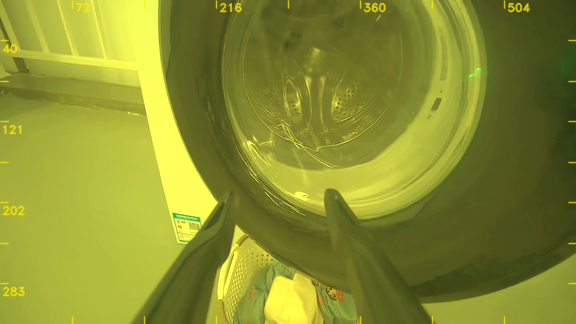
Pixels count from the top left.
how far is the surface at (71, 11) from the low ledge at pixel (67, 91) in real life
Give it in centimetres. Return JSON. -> {"estimate_cm": 35.5}
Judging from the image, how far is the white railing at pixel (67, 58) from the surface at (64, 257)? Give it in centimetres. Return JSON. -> {"estimate_cm": 93.1}
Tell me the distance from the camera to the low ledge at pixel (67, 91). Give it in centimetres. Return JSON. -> {"estimate_cm": 97.7}
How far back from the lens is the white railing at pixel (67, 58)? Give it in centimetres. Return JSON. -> {"estimate_cm": 94.3}
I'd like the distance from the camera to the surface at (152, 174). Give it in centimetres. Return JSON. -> {"estimate_cm": 78.1}
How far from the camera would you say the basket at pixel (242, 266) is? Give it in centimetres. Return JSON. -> {"estimate_cm": 46.9}
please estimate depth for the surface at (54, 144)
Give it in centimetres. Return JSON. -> {"estimate_cm": 83.3}
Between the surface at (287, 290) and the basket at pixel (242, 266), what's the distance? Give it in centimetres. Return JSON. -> {"estimate_cm": 11.2}
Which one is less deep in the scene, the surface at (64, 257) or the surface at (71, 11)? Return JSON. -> {"estimate": "surface at (64, 257)"}
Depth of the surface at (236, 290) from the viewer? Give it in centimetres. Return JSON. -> {"estimate_cm": 44.5}
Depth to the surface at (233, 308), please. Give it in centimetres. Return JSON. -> {"estimate_cm": 42.3}
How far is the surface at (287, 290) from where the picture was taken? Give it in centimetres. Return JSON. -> {"estimate_cm": 41.3}
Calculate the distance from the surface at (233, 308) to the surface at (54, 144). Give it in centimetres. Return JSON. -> {"estimate_cm": 97.9}
